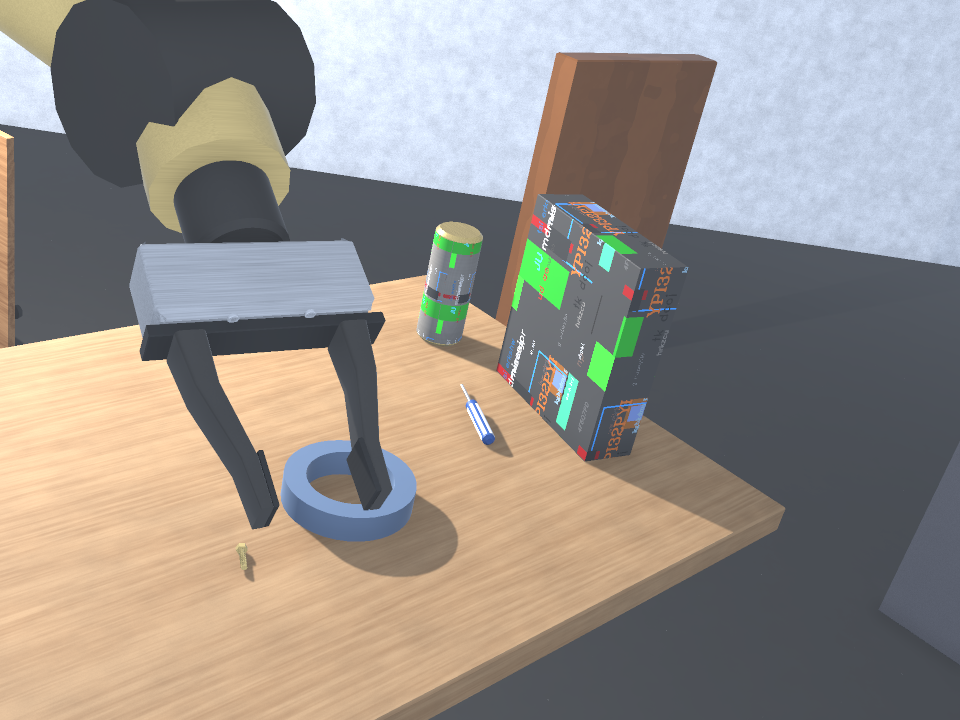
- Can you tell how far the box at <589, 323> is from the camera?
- 101.7 cm
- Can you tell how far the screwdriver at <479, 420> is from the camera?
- 104.7 cm
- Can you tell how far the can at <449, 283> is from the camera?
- 116.0 cm
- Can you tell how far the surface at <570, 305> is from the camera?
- 104.2 cm
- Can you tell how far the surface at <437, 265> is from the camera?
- 115.7 cm
